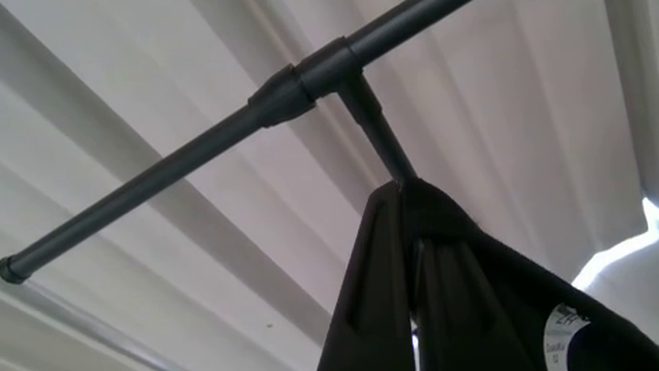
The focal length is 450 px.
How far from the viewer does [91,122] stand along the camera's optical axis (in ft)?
2.920

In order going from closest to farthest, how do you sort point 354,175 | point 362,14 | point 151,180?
point 151,180
point 362,14
point 354,175

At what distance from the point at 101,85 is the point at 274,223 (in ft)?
1.528

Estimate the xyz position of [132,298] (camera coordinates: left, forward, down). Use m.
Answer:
(0.525, 1.199, 0.304)

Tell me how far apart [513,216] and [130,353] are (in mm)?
1195

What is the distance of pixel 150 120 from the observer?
890 mm

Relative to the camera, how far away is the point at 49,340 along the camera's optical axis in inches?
49.94

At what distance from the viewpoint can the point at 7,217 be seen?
99.9 centimetres

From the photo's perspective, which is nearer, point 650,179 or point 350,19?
point 350,19

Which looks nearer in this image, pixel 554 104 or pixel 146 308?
pixel 554 104

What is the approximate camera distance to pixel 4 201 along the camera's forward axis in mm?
969

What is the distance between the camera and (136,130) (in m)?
0.900

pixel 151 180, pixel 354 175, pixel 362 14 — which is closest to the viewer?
pixel 151 180

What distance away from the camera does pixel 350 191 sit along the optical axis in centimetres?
105.0

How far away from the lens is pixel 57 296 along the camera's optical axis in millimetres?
1172

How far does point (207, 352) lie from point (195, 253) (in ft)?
1.453

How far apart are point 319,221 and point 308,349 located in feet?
1.800

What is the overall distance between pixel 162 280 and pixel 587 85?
44.23 inches

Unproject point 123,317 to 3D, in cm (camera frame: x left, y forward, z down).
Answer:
(57.0, 123.9, 36.7)

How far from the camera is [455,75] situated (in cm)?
88.9

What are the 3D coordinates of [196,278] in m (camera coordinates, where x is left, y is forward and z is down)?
(0.348, 1.175, 0.249)

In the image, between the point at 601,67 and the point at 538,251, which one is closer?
the point at 601,67

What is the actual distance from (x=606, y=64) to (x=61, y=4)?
1.021 m
